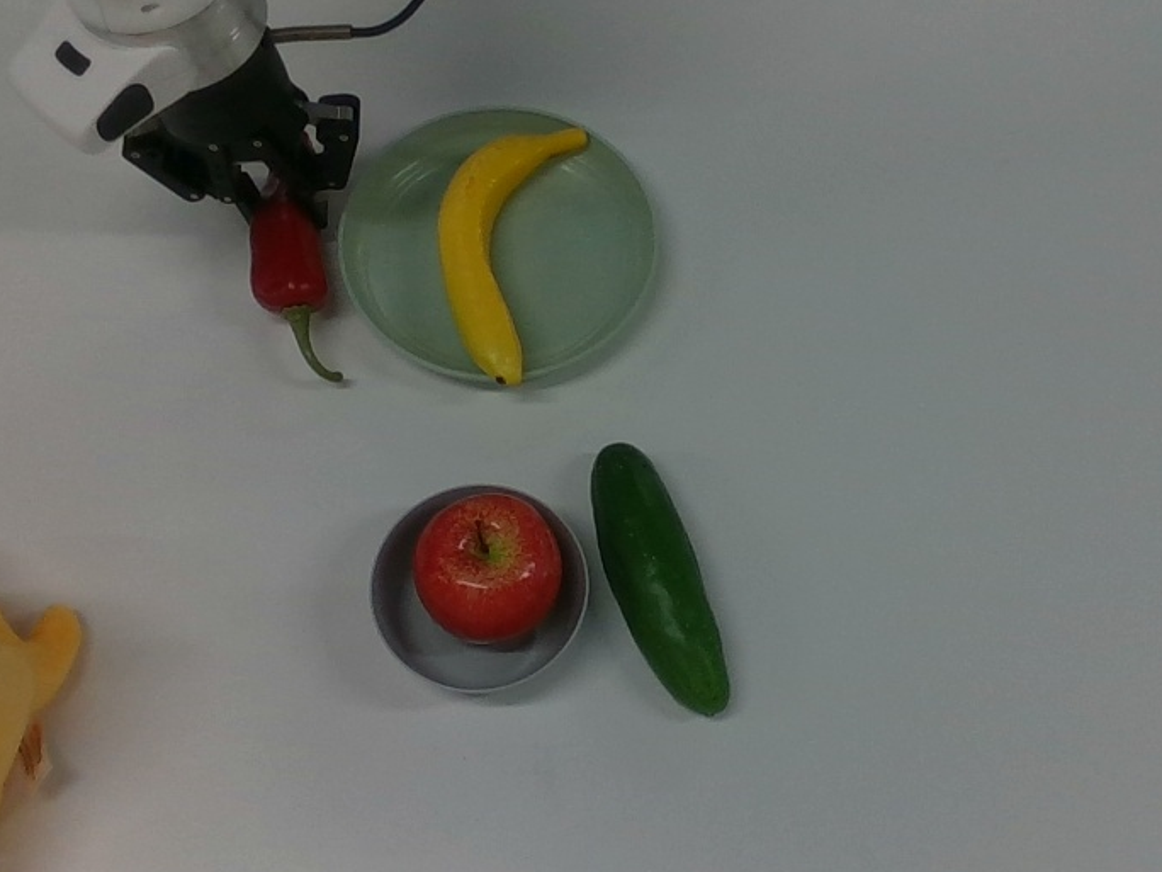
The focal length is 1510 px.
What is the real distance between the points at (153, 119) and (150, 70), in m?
0.13
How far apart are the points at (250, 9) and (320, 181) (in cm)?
16.1
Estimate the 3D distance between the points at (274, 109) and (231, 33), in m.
0.08
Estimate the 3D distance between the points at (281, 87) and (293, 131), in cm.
3.6
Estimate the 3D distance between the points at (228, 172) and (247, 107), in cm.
8.6
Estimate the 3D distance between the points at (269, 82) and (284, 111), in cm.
3.2
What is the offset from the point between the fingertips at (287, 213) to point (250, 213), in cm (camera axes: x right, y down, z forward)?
-1.9, 0.3, -1.9
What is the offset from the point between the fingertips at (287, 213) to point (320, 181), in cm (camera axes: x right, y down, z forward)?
2.9, -1.3, -4.4
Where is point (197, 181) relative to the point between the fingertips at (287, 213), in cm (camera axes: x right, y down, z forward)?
-4.2, -1.2, -5.1
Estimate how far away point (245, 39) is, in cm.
75.8
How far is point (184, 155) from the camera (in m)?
0.90
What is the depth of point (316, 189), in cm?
90.9
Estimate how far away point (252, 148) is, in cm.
84.7
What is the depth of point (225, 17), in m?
0.73
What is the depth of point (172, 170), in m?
0.88
